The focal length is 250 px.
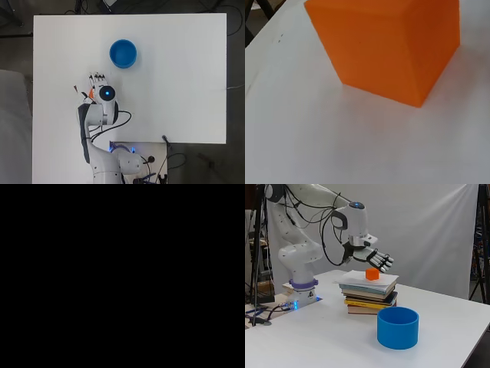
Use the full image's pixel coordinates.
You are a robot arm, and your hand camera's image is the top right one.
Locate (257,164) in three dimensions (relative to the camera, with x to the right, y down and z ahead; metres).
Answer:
(-0.054, 0.036, 0.127)

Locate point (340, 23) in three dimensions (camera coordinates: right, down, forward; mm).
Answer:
(-11, -29, 108)

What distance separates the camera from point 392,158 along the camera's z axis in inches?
4.24

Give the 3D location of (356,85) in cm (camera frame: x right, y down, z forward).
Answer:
(-0.6, -0.3, 13.9)

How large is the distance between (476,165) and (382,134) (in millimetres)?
41

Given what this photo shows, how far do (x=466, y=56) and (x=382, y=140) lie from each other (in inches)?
2.51

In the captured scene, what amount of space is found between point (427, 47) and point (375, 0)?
0.030 metres

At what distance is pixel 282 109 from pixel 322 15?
0.211 ft

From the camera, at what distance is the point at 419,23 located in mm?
99

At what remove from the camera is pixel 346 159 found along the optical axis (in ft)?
0.374

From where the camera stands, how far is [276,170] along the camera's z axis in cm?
12.1

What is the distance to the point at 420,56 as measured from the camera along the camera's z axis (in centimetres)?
10.7

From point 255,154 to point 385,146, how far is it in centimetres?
6.8

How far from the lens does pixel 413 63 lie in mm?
104

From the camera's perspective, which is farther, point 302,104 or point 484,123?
point 302,104

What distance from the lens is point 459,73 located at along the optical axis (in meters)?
0.127

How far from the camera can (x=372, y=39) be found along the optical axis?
104 mm

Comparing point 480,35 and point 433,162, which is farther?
point 480,35

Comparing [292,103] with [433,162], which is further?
[292,103]

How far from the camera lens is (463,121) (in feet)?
0.358

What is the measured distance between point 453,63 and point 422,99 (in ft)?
0.094
